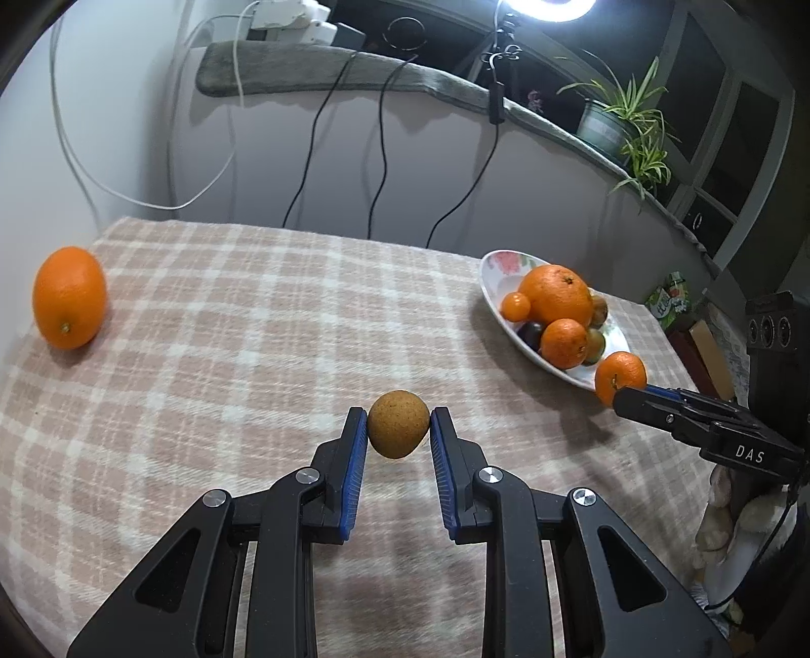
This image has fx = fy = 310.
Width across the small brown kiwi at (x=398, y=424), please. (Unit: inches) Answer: 0.9
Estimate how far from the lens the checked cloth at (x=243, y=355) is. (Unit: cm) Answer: 17.1
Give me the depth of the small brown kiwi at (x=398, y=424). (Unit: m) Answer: 0.108
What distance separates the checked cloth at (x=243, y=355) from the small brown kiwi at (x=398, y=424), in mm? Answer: 114
